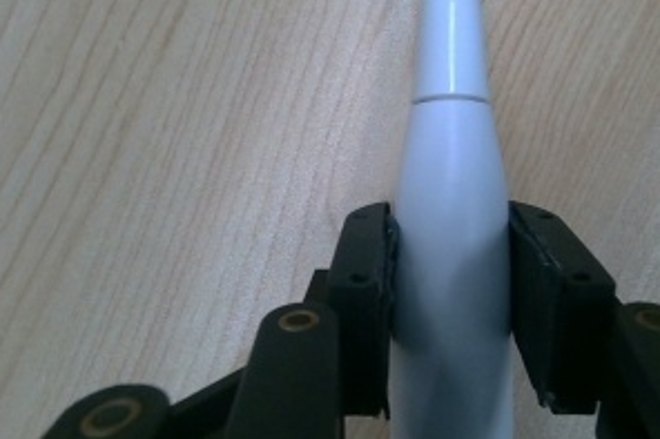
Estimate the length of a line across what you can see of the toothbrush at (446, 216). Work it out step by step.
True size ≈ 2.0 cm
Endpoints: (395, 216), (507, 216)
Size in pixels = 507 − 395 = 112 px
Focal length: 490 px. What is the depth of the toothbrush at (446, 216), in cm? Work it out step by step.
Distance = focal length × true size ÷ size in pixels = 490 × 2.0 ÷ 112 = 8.8 cm
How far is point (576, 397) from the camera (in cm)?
7.6
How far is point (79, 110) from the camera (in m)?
0.111
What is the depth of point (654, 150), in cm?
11.0
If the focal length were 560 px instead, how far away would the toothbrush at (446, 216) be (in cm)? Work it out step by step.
Distance = focal length × true size ÷ size in pixels = 560 × 2.0 ÷ 112 = 10.0 cm
